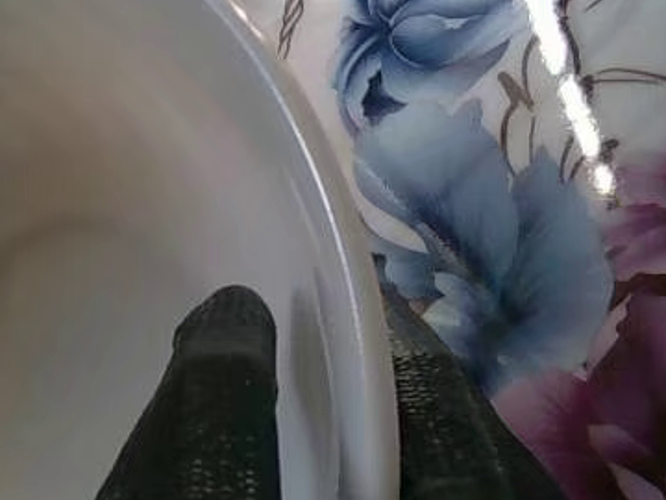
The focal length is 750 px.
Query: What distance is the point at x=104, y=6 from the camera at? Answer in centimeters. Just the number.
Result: 9.7
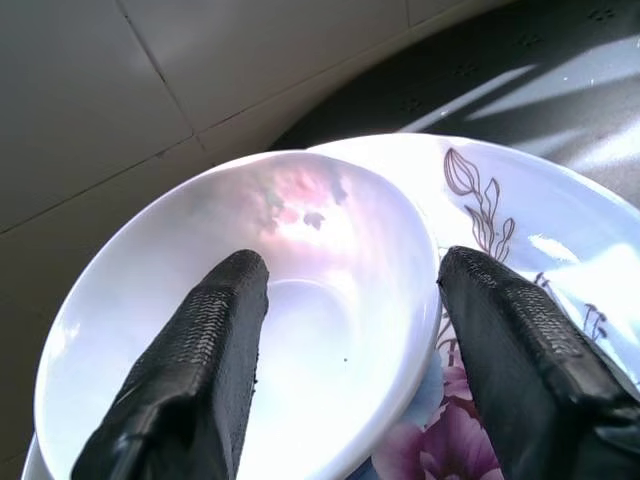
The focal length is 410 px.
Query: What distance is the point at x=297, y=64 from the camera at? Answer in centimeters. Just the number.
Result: 31.8
